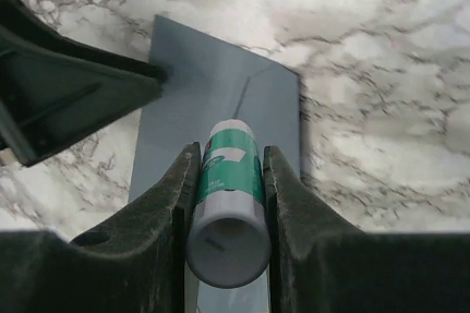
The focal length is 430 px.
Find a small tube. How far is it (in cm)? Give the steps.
Location: (229, 238)
Opposite edges: (195, 208), (263, 199)
Apparent span = sqrt((263 - 195)**2 + (208 - 199)**2) = 69 px
Real span ~ 1.7 cm
Distance = focal length * real span / apparent span = 430 * 1.7 / 69 = 10.6 cm
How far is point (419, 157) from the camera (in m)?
0.22
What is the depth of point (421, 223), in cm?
22.2
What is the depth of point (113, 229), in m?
0.08
